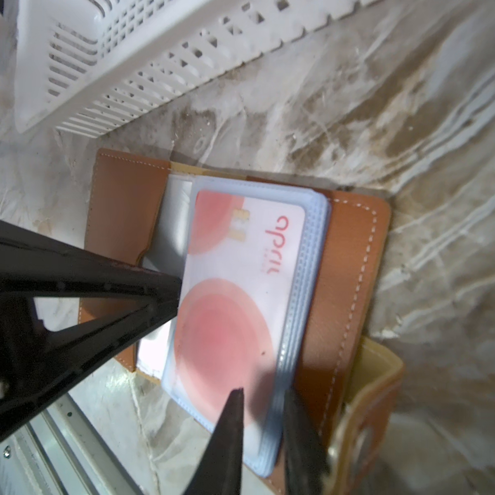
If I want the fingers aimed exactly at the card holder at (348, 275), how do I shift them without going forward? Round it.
3 cm right, 4 cm up.

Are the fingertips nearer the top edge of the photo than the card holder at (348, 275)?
No.

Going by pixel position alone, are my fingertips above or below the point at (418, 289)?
Below.

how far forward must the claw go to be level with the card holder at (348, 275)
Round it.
~1 cm.

